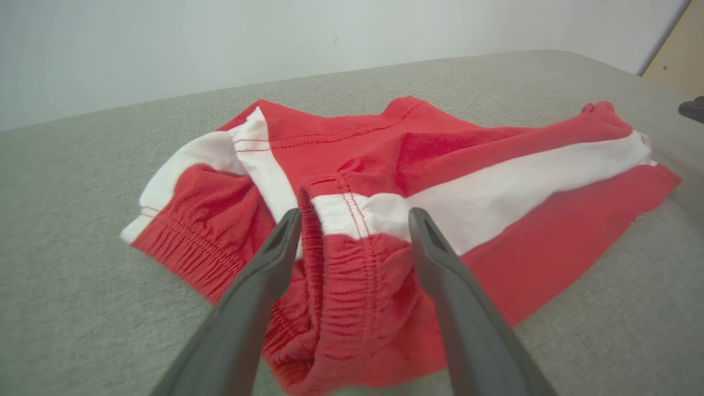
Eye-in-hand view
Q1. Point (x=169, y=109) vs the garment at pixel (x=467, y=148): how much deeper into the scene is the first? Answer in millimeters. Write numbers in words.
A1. One hundred eighteen millimetres.

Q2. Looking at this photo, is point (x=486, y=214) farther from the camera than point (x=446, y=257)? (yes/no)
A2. Yes.

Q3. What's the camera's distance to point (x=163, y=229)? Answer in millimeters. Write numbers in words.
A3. One hundred sixteen millimetres.

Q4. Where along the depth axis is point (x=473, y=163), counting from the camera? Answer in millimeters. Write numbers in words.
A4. One hundred forty-eight millimetres.

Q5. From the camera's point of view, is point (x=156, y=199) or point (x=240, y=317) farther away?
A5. Point (x=156, y=199).

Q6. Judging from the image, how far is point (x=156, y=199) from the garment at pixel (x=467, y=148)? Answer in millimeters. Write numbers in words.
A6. One hundred sixty-one millimetres.

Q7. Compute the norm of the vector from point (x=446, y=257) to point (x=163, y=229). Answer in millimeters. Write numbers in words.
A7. One hundred eighteen millimetres.

